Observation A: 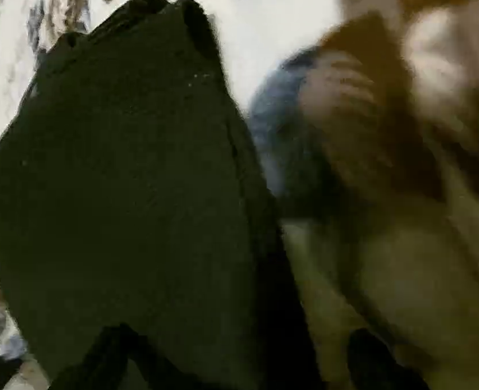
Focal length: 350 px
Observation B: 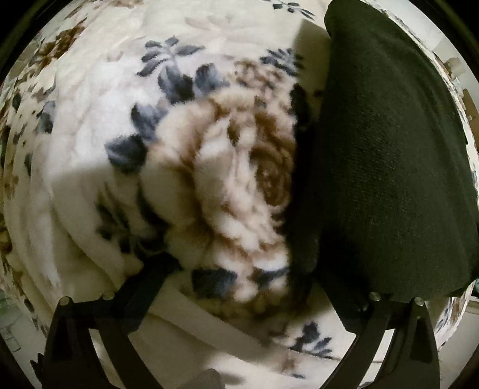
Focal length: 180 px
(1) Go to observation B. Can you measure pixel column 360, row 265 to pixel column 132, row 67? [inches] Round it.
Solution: Around 7 in.
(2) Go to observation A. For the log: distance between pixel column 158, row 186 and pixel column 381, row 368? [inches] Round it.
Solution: It's about 3 in.
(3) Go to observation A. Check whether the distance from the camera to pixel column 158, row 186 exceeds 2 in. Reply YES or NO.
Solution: YES.
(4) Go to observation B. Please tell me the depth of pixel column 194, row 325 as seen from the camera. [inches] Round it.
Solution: 3 in.
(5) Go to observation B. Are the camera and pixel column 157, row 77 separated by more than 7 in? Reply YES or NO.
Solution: NO.
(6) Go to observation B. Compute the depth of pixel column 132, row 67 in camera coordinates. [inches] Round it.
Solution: Roughly 3 in from the viewpoint.
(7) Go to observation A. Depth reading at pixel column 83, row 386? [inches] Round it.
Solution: Approximately 3 in.
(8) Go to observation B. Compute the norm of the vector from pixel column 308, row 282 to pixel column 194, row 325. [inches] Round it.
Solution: About 3 in.
